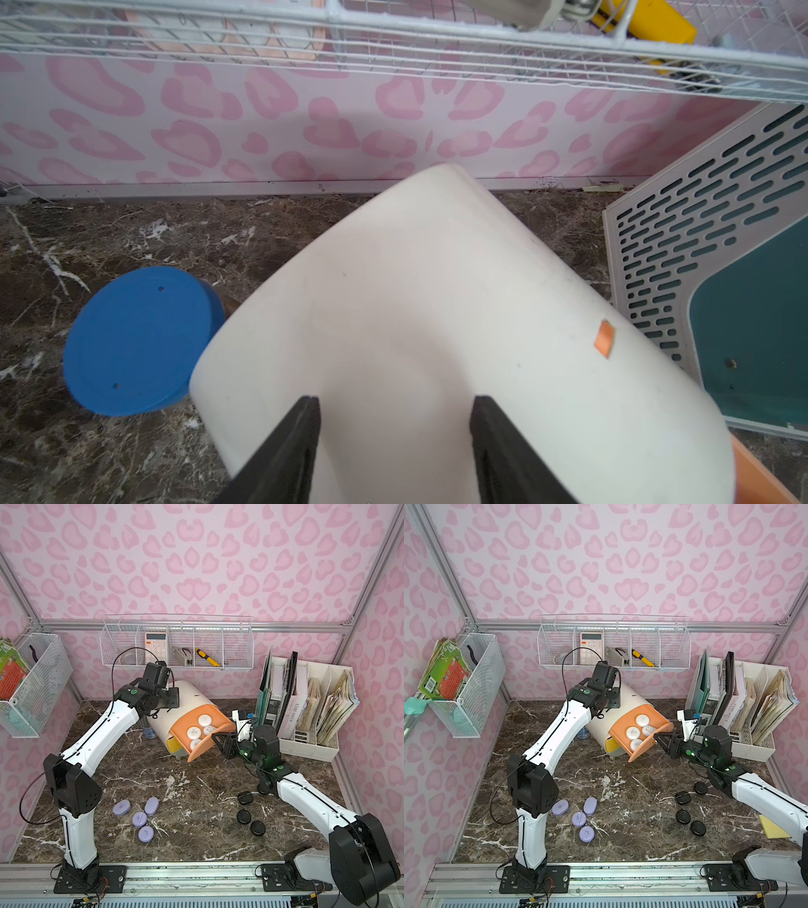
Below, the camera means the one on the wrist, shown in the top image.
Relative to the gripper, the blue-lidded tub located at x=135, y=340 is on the left.
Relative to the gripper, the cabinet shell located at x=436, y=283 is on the right.
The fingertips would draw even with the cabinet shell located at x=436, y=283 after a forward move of 3.6cm.
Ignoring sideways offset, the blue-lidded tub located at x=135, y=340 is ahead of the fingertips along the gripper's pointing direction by 4.3cm.
